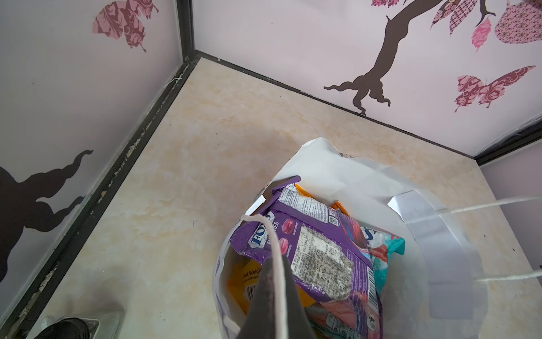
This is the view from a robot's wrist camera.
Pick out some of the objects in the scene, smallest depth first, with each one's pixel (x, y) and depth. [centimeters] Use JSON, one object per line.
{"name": "purple candy bag", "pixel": [337, 273], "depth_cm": 18.0}
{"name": "white paper bag", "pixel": [444, 231], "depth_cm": 20.4}
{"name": "teal candy bag", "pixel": [382, 245], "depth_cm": 23.8}

